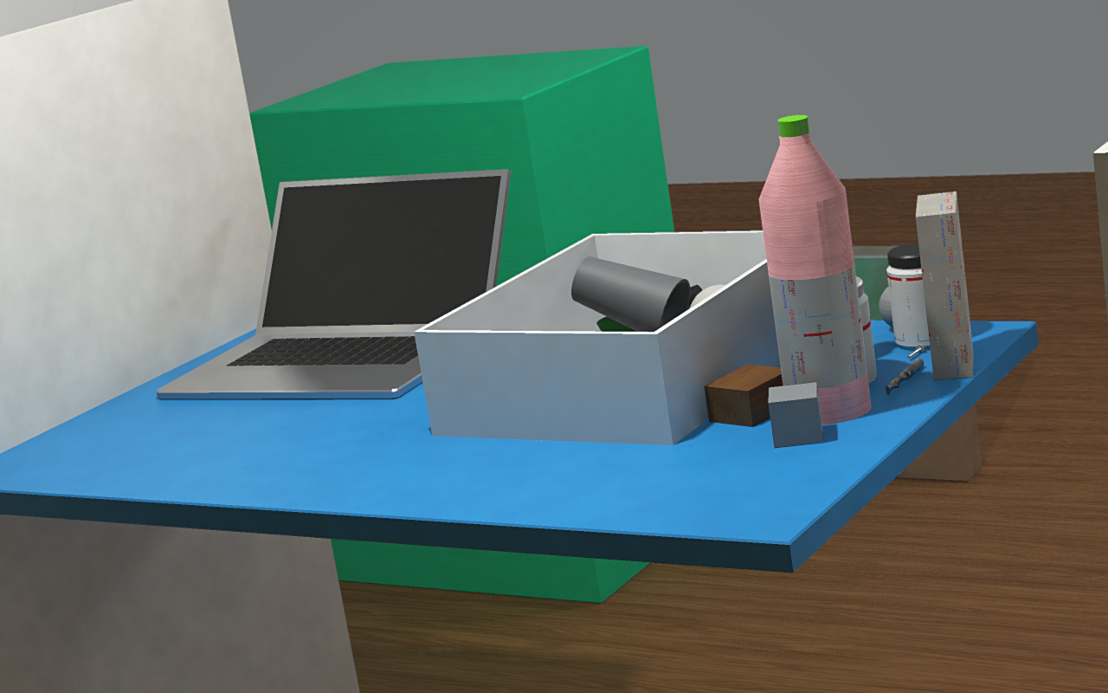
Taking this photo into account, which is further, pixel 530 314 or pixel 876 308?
pixel 876 308

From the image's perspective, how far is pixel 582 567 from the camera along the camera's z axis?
4.17m

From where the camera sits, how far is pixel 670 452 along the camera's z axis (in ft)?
7.44

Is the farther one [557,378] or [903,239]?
[903,239]

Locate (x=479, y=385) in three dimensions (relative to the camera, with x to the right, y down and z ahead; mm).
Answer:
(-80, 42, 2391)

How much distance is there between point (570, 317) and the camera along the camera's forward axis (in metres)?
2.68

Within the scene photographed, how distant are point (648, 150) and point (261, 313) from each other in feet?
4.92

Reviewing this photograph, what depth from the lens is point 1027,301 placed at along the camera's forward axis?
567.8cm

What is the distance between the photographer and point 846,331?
2.26m

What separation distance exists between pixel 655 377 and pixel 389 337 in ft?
2.10

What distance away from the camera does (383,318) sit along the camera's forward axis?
2.87m

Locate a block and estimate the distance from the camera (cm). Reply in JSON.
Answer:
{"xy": [742, 395], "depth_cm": 230.2}

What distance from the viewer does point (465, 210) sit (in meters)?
2.86

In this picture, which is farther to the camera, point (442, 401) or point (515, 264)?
point (515, 264)

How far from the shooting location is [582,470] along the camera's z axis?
2.25 metres

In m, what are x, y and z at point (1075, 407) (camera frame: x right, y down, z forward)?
(1.134, 0.133, 4.840)

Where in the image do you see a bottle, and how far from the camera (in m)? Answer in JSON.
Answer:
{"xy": [814, 275], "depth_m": 2.235}

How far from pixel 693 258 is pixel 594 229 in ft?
4.83

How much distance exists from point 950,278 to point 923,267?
30 mm
